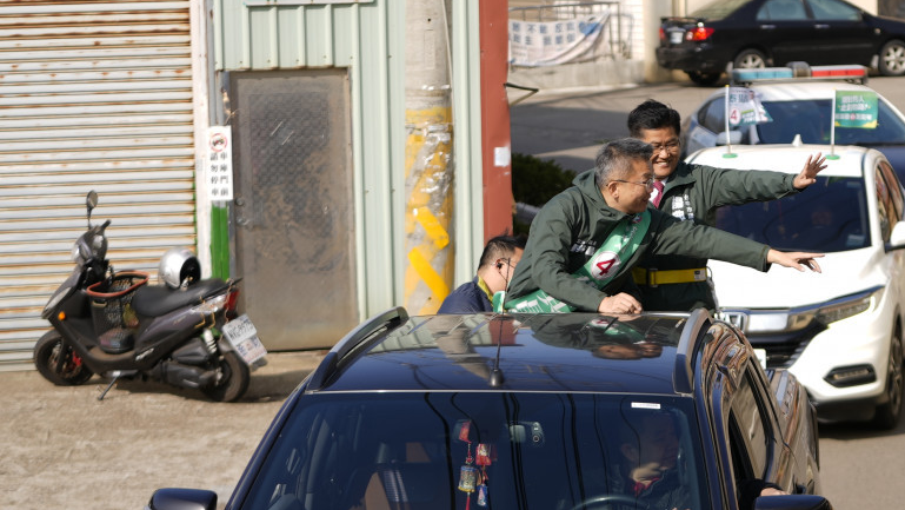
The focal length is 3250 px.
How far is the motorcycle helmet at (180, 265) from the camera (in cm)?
2200.0
